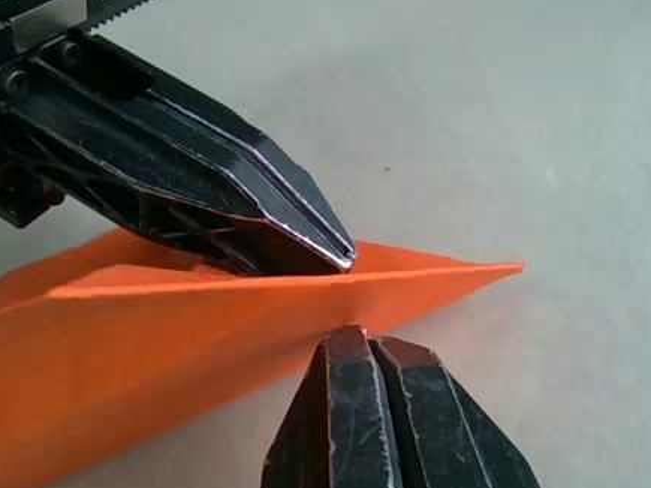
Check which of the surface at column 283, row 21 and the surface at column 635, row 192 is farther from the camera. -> The surface at column 283, row 21
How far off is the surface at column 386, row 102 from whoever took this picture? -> 7.4 inches
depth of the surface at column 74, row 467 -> 4.6 inches
